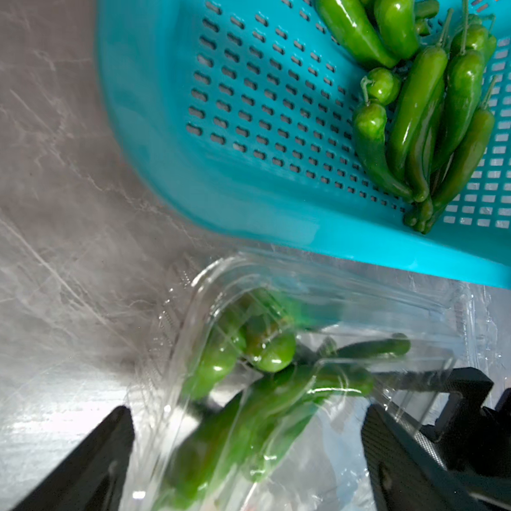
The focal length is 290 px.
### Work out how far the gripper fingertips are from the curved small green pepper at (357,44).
About 8.6in.

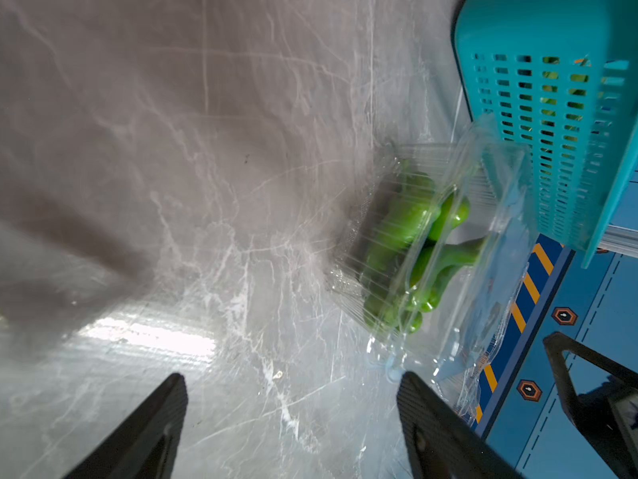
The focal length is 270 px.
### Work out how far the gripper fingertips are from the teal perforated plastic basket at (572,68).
About 8.2in.

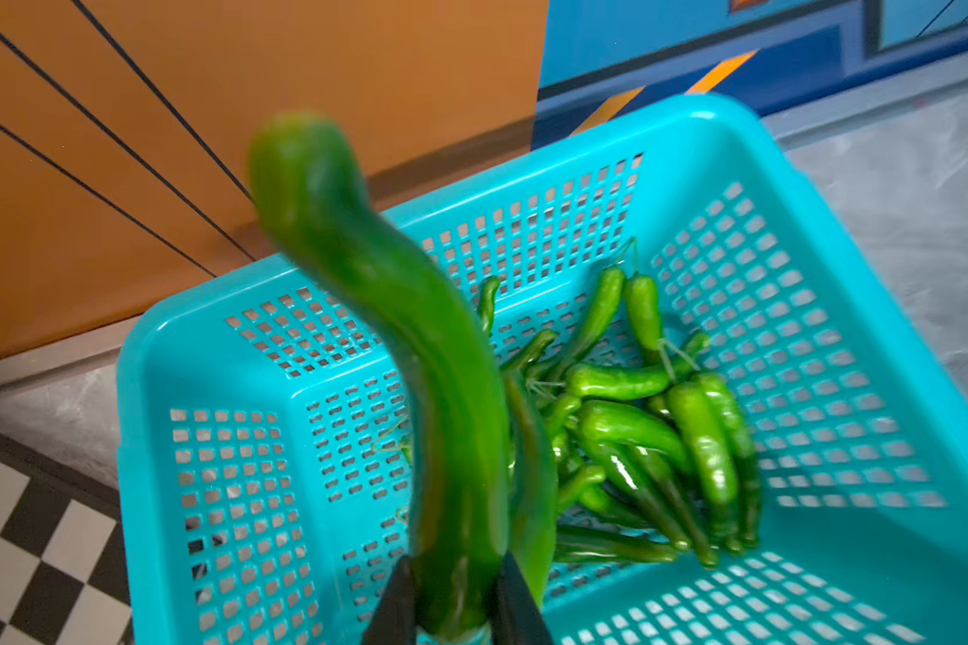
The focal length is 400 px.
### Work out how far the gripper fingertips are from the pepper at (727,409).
About 8.5in.

